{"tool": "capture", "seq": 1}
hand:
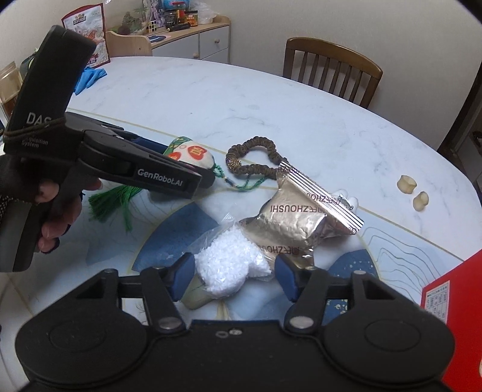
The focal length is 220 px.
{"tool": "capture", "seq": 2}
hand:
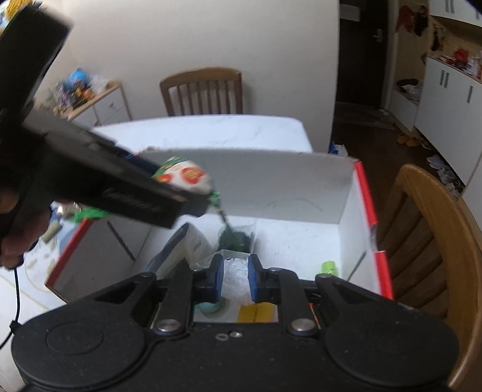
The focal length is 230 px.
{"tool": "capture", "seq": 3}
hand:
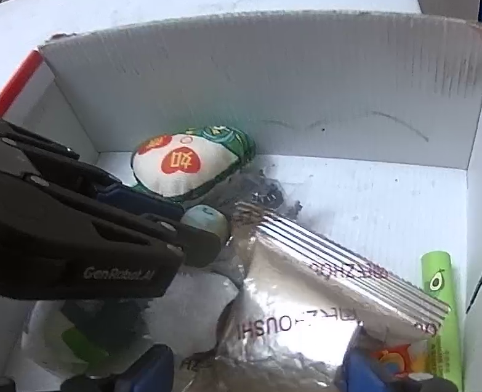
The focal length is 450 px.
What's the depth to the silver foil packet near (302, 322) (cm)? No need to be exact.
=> 14
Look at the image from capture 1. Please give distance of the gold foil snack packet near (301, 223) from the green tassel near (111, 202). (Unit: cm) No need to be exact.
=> 20
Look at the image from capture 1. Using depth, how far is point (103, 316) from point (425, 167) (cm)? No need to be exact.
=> 49
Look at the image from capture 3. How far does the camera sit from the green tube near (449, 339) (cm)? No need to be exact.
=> 20
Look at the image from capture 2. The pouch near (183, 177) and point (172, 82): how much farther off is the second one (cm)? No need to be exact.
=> 90
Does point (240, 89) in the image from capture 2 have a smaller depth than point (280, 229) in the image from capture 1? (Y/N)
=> N
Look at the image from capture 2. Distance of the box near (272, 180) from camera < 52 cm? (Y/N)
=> Y
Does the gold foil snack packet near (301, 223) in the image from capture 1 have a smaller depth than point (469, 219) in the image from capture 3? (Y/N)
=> Y
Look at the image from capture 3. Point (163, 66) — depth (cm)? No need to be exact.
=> 27
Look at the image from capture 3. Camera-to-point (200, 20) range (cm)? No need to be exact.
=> 24
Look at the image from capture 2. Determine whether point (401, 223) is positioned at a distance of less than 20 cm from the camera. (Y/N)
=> N
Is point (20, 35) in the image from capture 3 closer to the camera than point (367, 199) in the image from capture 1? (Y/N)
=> N
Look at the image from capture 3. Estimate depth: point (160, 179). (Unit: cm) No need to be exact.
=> 26
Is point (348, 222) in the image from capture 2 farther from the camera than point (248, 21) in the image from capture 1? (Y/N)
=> N
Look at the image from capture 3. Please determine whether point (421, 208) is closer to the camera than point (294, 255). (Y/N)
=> N
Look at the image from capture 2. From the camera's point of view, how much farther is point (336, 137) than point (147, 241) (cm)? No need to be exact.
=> 167
